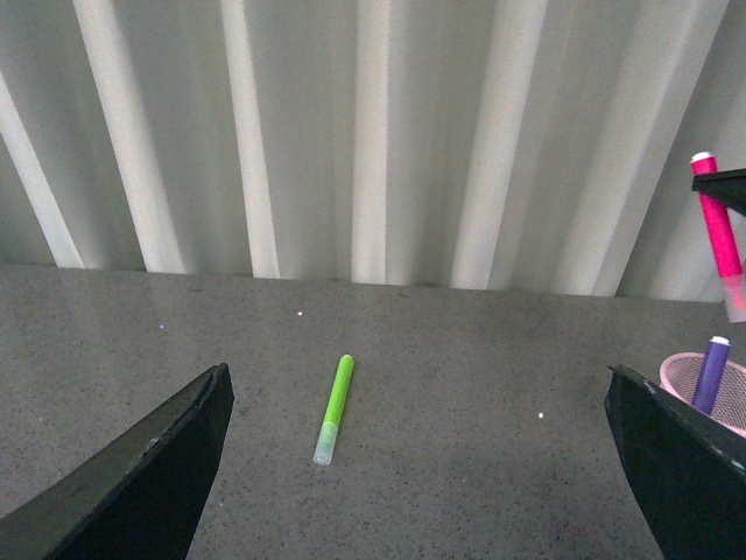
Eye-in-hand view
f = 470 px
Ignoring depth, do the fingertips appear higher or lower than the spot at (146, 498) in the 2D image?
higher
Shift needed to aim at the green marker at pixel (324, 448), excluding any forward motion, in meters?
left: 0.052 m / down: 0.268 m
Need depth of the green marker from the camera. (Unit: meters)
0.422 m
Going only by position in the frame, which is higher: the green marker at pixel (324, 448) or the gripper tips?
the gripper tips
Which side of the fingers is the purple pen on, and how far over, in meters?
right: 0.287 m
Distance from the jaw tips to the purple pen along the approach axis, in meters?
0.236 m
